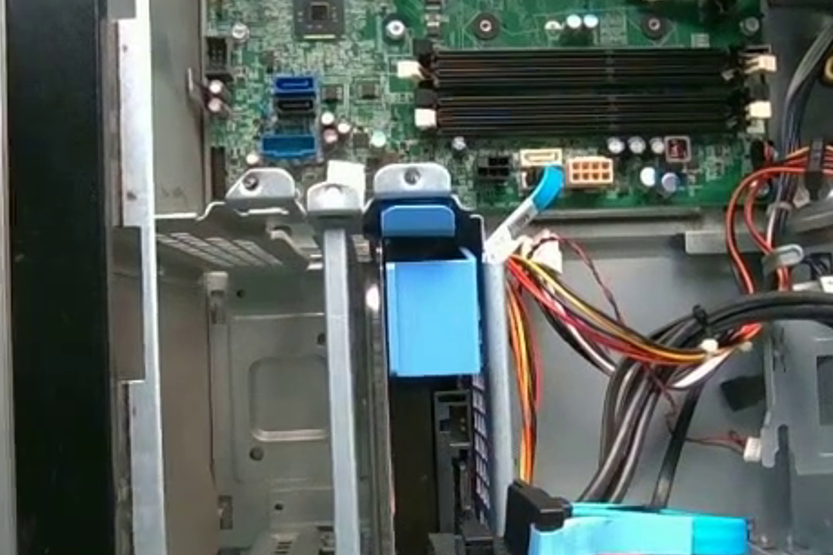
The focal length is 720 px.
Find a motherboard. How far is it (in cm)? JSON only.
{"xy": [417, 2], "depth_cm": 31.4}
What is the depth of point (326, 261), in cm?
17.0
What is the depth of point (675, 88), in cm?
31.6
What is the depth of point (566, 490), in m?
0.32
